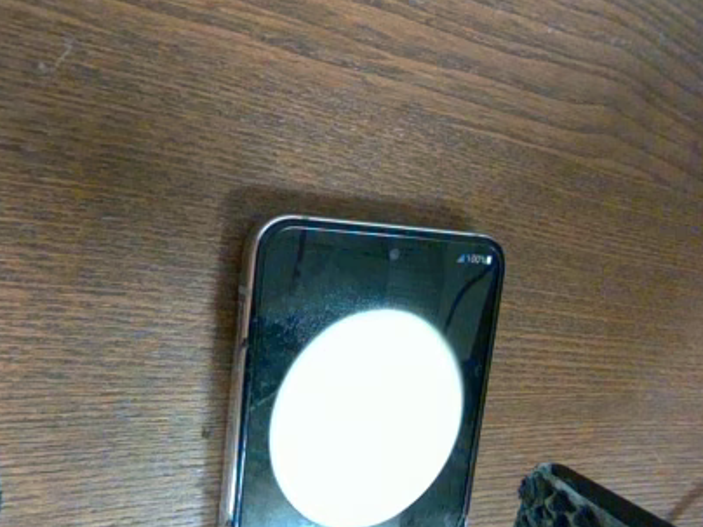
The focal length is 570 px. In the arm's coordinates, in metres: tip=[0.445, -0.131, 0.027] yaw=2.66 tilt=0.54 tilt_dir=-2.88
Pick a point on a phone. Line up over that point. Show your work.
Phone: pixel (368, 296)
Spot straight below the gripper: (201, 423)
Offset right in the image ≈ 0.038 m
Offset up in the image ≈ 0.029 m
Image right, in the arm's axes = (cos(yaw), sin(yaw)) = (cos(2.66), sin(2.66)) = (-0.886, 0.463)
Image up, in the arm's axes = (-sin(yaw), cos(yaw)) = (-0.463, -0.886)
Move = offset right × image right + offset up × image up = 0.038 × (-0.886, 0.463) + 0.029 × (-0.463, -0.886) = (-0.047, -0.008) m
Target = tip + move = (0.445, -0.131) + (-0.047, -0.008) = (0.398, -0.139) m
Distance to move = √((-0.047)² + (-0.008)²) = 0.048 m
Lined up before the move (within 0.02 m)? 0.048 ≥ 0.02, so no
